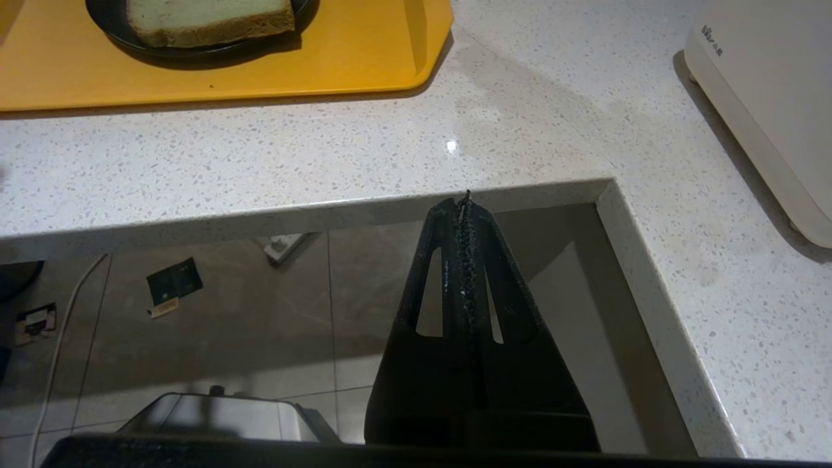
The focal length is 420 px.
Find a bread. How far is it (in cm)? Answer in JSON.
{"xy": [174, 23], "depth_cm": 33.5}
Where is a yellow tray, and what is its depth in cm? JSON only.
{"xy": [374, 39], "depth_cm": 38.9}
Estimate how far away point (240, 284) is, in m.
1.087
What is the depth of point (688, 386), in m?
0.281
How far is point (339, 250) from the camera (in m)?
1.152
